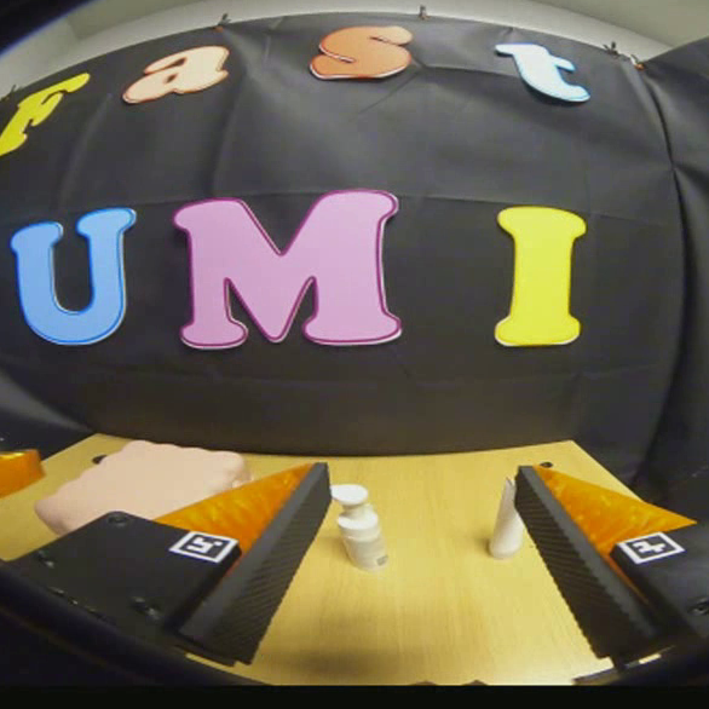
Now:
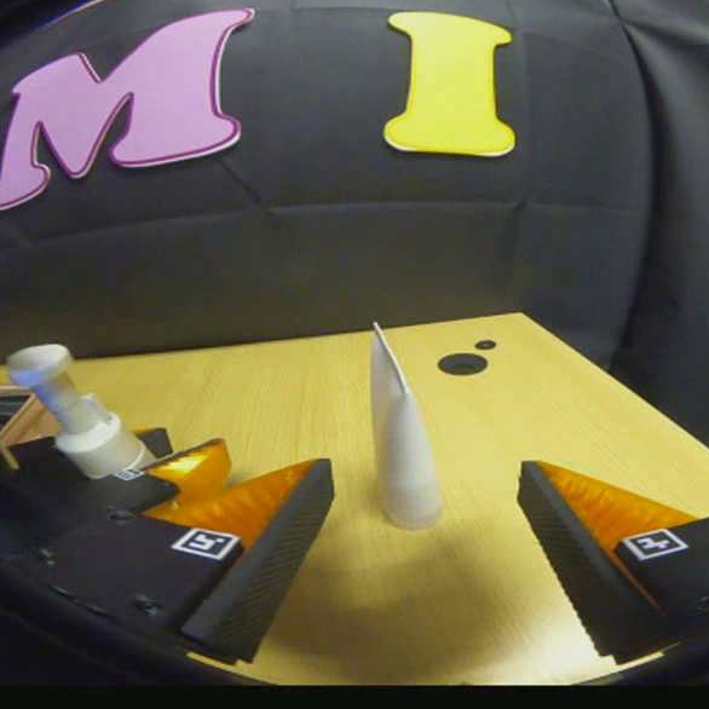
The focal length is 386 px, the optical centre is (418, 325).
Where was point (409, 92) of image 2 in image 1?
[513, 294]
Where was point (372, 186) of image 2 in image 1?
[484, 369]
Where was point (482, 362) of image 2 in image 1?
hidden
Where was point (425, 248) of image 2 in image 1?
[513, 402]
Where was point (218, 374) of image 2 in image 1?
[365, 479]
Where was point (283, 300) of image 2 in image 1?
[415, 432]
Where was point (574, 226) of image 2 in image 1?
[616, 381]
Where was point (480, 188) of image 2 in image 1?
[553, 364]
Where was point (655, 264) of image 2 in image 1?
[676, 401]
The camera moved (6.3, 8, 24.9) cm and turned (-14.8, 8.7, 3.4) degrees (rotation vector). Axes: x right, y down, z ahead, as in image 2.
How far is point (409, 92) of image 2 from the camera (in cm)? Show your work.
Match in image 1: (513, 294)
Lens distortion: too large to triangulate
Depth ≈ 36.5 cm
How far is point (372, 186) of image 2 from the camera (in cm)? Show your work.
Match in image 1: (484, 369)
Lens distortion: too large to triangulate
Depth ≈ 40.9 cm
